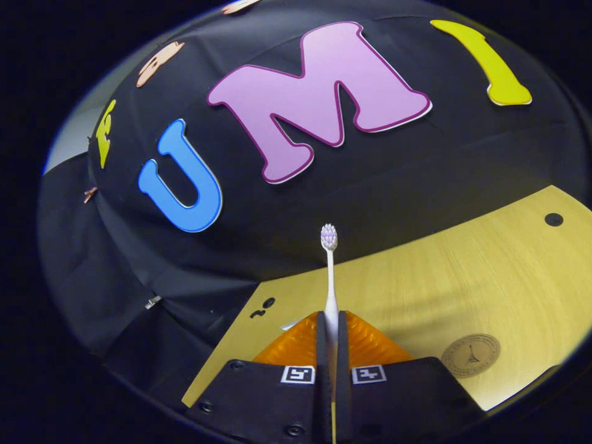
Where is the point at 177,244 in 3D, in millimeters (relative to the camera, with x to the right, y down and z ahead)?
(-402, 80, 578)

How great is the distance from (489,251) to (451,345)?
24.2cm

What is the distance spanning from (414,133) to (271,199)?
33.8 cm

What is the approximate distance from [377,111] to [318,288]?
508mm

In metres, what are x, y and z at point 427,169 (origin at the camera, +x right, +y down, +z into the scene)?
(0.255, -0.121, 0.317)

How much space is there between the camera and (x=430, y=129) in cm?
26.5

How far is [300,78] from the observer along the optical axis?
0.266 metres

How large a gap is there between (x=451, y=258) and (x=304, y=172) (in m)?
0.380

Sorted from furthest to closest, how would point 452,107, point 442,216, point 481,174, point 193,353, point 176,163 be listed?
point 193,353
point 176,163
point 442,216
point 481,174
point 452,107

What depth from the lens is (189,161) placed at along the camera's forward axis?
412mm

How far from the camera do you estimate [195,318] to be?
2.334 ft

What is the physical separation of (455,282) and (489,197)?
252mm

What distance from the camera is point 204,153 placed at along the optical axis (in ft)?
1.298

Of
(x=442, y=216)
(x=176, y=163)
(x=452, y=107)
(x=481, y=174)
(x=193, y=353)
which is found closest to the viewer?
(x=452, y=107)

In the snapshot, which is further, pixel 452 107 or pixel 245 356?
pixel 245 356

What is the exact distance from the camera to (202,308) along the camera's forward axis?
70.4cm

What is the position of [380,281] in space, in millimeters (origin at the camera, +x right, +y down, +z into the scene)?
(194, 159, 416)

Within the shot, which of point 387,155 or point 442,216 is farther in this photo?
point 442,216

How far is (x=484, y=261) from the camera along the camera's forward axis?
25.2 cm

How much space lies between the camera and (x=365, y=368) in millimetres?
60

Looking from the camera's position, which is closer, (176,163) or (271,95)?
(271,95)

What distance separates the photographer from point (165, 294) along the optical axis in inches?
25.94

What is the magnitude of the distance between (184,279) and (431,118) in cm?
91.5
